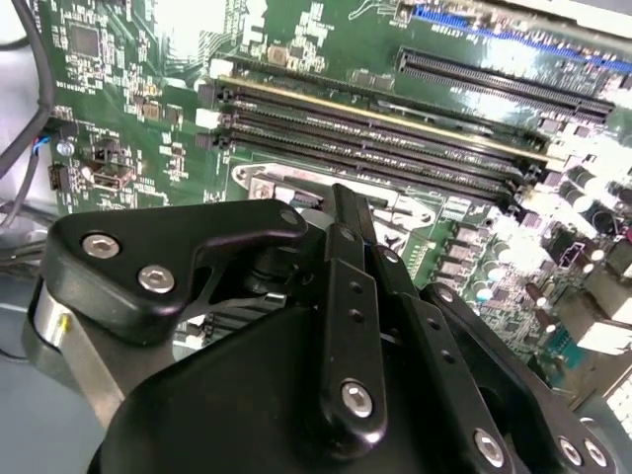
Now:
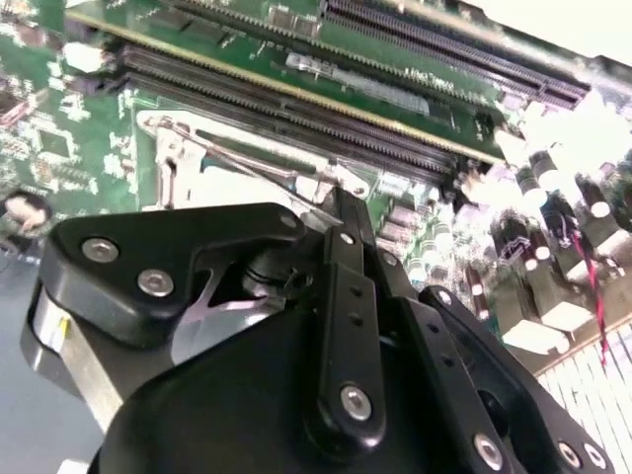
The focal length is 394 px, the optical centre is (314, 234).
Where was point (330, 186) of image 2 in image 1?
[402, 216]
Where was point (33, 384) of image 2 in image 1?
hidden
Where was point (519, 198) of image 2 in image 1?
[567, 210]
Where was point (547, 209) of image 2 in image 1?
[595, 212]
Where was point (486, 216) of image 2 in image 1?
[539, 230]
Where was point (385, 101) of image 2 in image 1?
[459, 127]
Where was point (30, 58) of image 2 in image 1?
[147, 131]
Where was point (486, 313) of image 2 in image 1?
[553, 327]
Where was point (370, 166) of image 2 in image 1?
[435, 194]
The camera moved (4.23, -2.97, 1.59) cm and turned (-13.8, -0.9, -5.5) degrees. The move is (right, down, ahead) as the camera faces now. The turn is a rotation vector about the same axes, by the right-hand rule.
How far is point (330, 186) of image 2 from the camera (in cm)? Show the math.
Same point in image 1: (402, 216)
Lens distortion: small
Without the rotation = (402, 216) rotated by (13.8, 0.9, 5.5) degrees = (418, 127)
Disparity in x = 418 - 330 = 88 px
Pixels from centre = 418 - 314 = 104 px
Depth = (focal length · move right - pixels from centre · move ahead) / disparity = (394 · 4.23 - 104 · 1.59) / 88 = (1666.62 - 165.36) / 88 = 1501.26 / 88 = 17.1 cm
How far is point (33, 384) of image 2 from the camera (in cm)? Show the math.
Same point in image 1: hidden, so can't triangulate
Estimated depth ≈ 19.4 cm
